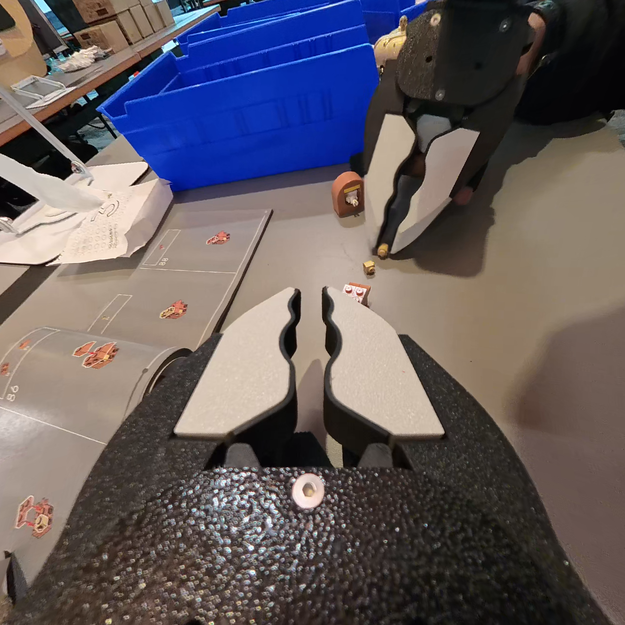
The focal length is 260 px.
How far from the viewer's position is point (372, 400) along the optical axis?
0.071 metres

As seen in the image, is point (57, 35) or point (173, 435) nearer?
point (173, 435)

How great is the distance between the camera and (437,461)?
2.26 inches

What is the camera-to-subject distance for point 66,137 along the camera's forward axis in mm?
1408

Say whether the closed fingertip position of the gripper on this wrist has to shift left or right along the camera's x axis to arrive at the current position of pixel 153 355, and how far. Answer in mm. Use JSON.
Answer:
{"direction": "left", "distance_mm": 100}

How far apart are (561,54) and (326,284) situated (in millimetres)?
272

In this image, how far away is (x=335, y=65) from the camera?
0.768 feet

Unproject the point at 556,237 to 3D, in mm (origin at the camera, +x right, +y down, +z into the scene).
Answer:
(188, -57, 202)

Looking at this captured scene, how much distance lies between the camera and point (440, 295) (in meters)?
0.193

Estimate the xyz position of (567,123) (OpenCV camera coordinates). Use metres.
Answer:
(0.271, -0.201, 0.278)

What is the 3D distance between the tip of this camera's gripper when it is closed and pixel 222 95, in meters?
0.247

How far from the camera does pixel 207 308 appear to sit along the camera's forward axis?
0.223 metres

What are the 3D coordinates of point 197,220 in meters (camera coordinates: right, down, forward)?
(-0.134, -0.107, 0.305)

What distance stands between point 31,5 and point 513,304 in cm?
329.2

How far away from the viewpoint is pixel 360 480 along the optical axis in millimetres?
50

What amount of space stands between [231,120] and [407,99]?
0.185 meters

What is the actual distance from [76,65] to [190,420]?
263.1 cm

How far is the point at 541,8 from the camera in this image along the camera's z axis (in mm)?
189

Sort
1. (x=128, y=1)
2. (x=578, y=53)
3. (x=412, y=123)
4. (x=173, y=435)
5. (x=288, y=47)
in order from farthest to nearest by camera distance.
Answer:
(x=128, y=1), (x=288, y=47), (x=578, y=53), (x=412, y=123), (x=173, y=435)

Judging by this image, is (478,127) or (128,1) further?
(128,1)

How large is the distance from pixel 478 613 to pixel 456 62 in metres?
0.246

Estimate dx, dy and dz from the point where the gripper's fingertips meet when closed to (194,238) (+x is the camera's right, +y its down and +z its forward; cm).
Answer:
(-12.9, -7.0, 14.4)

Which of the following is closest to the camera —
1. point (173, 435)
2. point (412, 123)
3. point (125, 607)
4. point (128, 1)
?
point (125, 607)

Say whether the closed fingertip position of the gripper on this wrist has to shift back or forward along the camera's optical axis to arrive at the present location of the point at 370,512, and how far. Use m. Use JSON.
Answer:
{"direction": "back", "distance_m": 0.097}

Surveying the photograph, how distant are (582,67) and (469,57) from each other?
16.1 cm

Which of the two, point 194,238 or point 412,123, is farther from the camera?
point 194,238

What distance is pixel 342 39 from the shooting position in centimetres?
36.3
